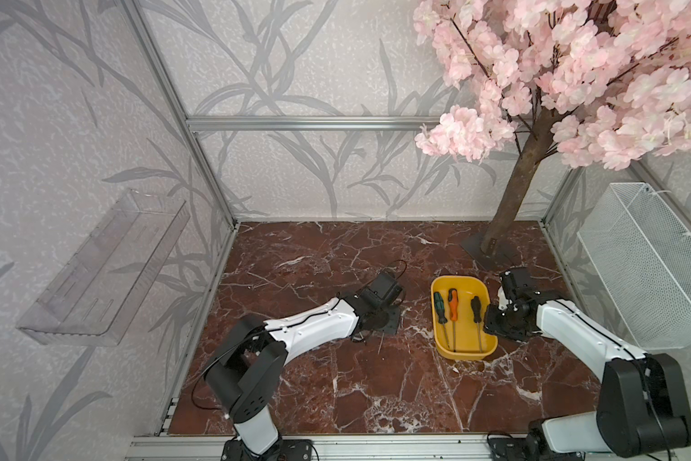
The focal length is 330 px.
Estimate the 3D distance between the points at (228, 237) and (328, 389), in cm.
70.7
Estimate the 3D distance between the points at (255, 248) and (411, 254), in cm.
54.0
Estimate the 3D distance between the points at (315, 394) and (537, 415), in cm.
54.8
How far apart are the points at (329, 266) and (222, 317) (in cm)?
34.9
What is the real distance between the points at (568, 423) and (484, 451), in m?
0.27
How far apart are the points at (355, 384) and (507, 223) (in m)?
0.64
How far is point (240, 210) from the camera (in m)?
1.23
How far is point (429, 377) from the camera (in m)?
0.87
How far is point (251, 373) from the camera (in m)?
0.46
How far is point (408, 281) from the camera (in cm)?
106.3
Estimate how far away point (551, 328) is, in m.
0.60
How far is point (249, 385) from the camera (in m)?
0.45
